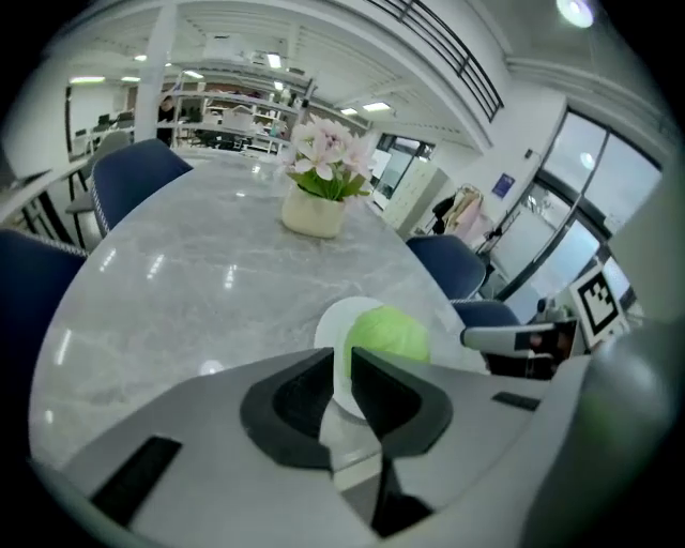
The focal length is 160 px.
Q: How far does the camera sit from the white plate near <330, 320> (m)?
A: The depth is 0.186 m.
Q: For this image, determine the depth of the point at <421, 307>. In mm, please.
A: I'd say 286 mm.
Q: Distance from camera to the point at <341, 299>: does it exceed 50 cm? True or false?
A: false
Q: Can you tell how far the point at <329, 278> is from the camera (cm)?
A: The camera is 23.7 cm from the point at <329, 278>.
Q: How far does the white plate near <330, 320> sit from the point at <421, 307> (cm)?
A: Roughly 19.2 cm in a straight line.
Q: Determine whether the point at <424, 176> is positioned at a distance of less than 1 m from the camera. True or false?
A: false
